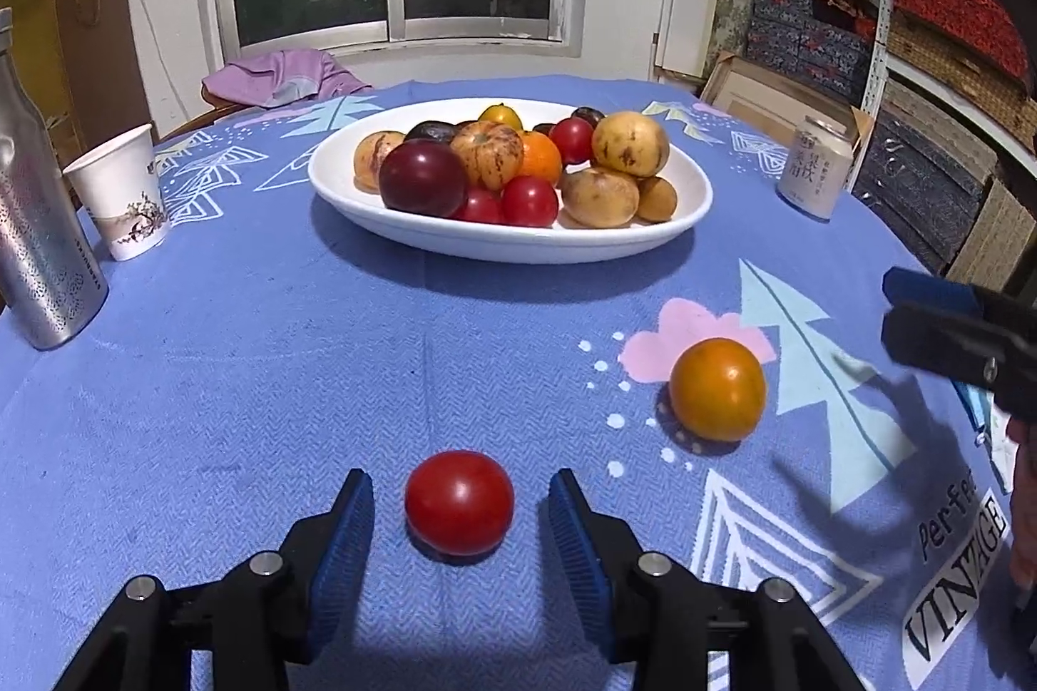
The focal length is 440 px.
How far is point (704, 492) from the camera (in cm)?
13.6
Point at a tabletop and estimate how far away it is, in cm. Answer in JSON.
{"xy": [253, 366], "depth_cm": 17.5}
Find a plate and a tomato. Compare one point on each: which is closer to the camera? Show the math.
Plate: at (510, 245), depth ≈ 17.7 cm
Tomato: at (460, 502), depth ≈ 10.9 cm
Compare the depths: 10.9 < 17.7
Answer: tomato
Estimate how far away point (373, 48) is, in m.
1.053
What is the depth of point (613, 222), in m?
0.210
